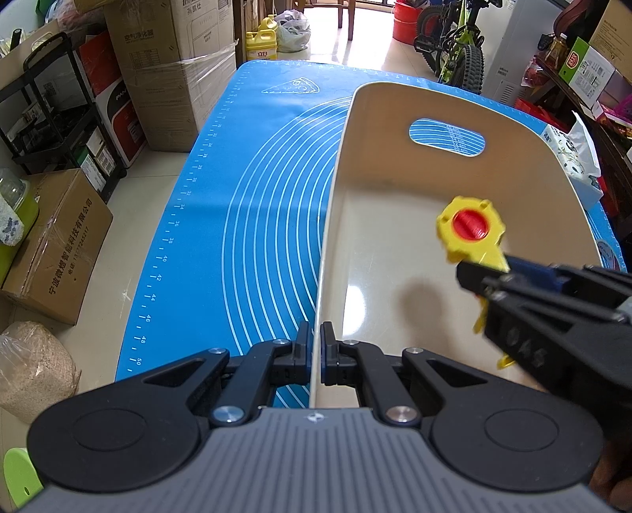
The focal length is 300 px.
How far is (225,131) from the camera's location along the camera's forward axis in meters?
0.342

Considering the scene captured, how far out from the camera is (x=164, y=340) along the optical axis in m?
0.219

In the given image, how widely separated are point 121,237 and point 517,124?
0.976 metres

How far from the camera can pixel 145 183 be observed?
34.55 inches

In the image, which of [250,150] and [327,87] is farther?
[327,87]

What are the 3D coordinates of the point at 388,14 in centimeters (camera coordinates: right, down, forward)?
(68.4, -236.2, 204.4)

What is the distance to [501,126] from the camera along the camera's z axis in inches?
8.79

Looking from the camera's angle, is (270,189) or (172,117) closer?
(270,189)

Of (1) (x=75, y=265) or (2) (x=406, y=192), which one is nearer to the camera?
(2) (x=406, y=192)

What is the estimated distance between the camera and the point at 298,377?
0.091 m

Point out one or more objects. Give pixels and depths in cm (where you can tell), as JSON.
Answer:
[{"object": "cardboard box", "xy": [55, 245]}, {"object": "blue mat", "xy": [253, 221], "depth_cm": 27.9}]

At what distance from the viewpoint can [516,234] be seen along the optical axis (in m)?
0.258

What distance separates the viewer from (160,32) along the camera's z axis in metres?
0.534

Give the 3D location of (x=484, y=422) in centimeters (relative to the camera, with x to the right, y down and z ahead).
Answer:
(3.8, 3.7, 5.1)

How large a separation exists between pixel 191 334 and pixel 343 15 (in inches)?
96.97

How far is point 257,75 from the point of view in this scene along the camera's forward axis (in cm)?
41.5

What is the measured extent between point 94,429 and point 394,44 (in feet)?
7.427

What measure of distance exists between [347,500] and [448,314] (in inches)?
9.14
